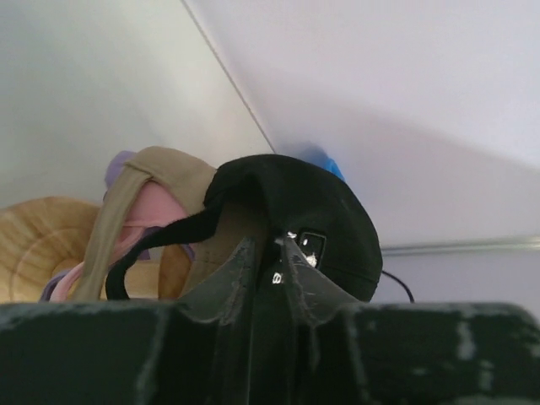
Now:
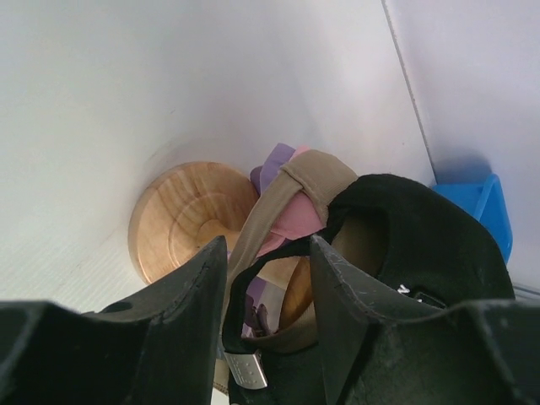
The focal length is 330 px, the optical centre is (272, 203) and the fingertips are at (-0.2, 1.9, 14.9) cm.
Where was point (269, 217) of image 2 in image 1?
[119, 209]
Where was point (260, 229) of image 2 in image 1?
[111, 223]
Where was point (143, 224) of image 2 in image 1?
out of view
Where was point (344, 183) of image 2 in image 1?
[194, 169]
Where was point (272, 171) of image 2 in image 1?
[116, 172]
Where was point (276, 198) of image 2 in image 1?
[123, 191]
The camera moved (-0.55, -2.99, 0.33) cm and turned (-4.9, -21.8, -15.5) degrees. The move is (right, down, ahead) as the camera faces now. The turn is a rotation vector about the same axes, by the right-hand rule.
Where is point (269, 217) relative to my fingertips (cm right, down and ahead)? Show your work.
Match in image 1: (119, 209)
Lens distortion: small
With the camera's turn undone = (119, 209) rotated by (4.9, 21.8, 15.5) degrees = (260, 160)
Disparity in y = 160 - 217 = -57 px
Pixels from centre = 160 - 203 = -43 px
Depth = (focal length * move down - pixels from centre * move ahead) / disparity = (330 * (-2.99) - (-43) * 0.33) / (-57) = (-986.7 - (-14.19)) / (-57) = -972.51 / (-57) = 17.1 cm
Right of the camera = (x - centre x) * depth / focal length = (269 - 272) * 17.1 / 330 = -0.2 cm
Down from the camera = (y - centre y) * depth / focal length = (217 - 203) * 17.1 / 330 = 0.7 cm
Offset = (right, down, depth) - fingertips = (-0.2, 0.7, 17.1) - (-0.2, 1.9, 14.9) = (0.0, -1.2, 2.2) cm
Is that point where the fingertips would close? no
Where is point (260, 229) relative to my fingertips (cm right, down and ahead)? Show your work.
Match in image 1: (111, 223)
Lens distortion: small
With the camera's turn undone = (111, 223) rotated by (4.9, 21.8, 15.5) degrees = (250, 171)
Disparity in y = 171 - 229 = -58 px
Pixels from centre = 171 - 203 = -32 px
Depth = (focal length * move down - pixels from centre * move ahead) / disparity = (330 * (-2.99) - (-32) * 0.33) / (-58) = (-986.7 - (-10.56)) / (-58) = -976.14 / (-58) = 16.8 cm
Right of the camera = (x - centre x) * depth / focal length = (260 - 272) * 16.8 / 330 = -0.6 cm
Down from the camera = (y - centre y) * depth / focal length = (229 - 203) * 16.8 / 330 = 1.3 cm
Offset = (right, down, depth) - fingertips = (-0.6, 1.3, 16.8) - (-0.2, 1.9, 14.9) = (-0.4, -0.6, 1.9) cm
Is that point where the fingertips would close? no
